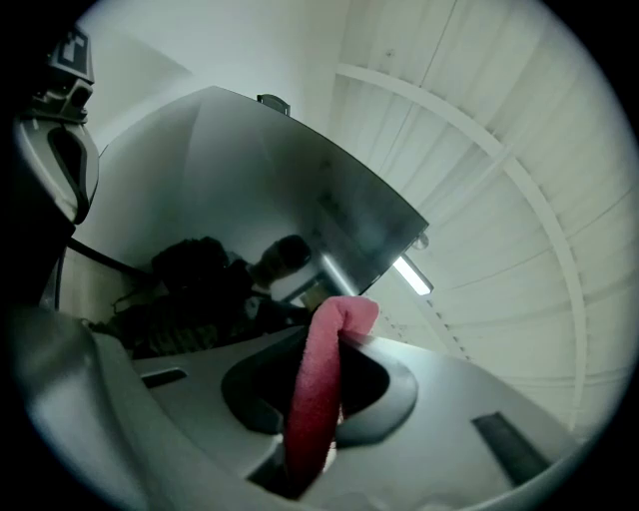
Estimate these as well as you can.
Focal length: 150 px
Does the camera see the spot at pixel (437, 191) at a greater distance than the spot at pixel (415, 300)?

No.

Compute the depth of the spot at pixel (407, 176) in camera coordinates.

45.4 inches.

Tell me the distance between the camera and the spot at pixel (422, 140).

34.1 inches.

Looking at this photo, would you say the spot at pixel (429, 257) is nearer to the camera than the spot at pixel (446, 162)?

No.

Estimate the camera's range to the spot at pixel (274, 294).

5.2 inches.

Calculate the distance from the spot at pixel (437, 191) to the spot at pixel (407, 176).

11.7 inches.

